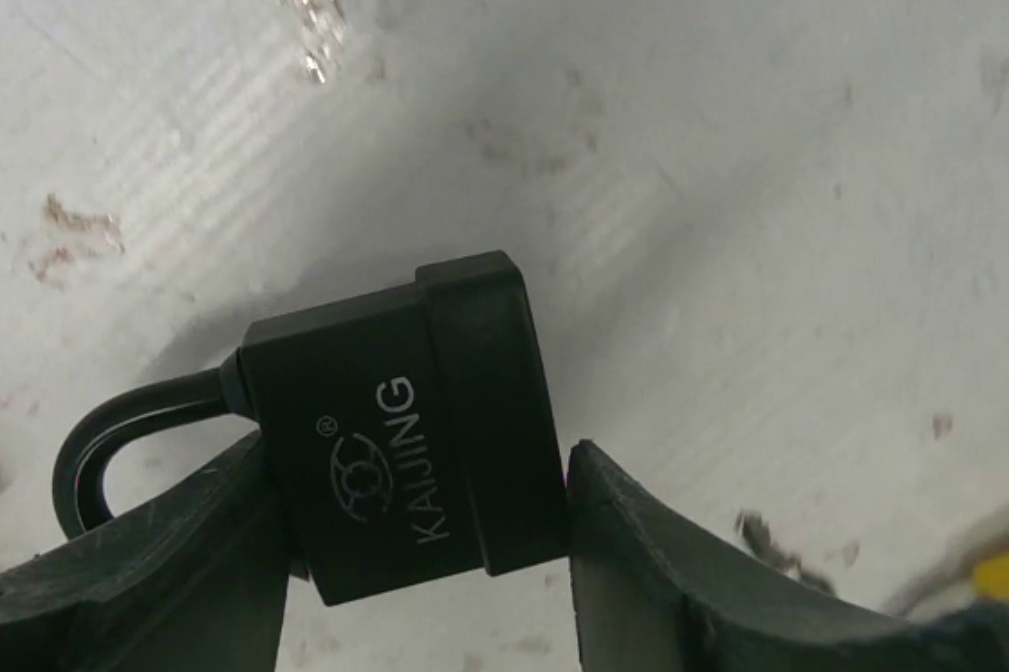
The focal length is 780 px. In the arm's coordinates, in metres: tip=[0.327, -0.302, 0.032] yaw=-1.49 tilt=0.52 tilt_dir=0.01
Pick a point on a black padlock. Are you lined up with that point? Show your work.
Black padlock: at (407, 418)
Spot straight below the gripper: (427, 452)
Offset right in the picture ≈ -0.003 m
Offset up in the picture ≈ 0.015 m
Picture right, in the arm's axes = (cos(yaw), sin(yaw)) = (cos(-1.49), sin(-1.49)) = (0.081, -0.997)
Picture up, in the arm's axes = (-sin(yaw), cos(yaw)) = (0.997, 0.081)
Move = offset right * picture right + offset up * picture up = -0.003 * (0.081, -0.997) + 0.015 * (0.997, 0.081) = (0.015, 0.004) m
Goal = tip + move = (0.327, -0.302) + (0.015, 0.004) = (0.342, -0.298) m
Distance to move = sqrt(0.015^2 + 0.004^2) = 0.016 m
Lined up (within 0.02 m)? 0.016 < 0.02, so yes
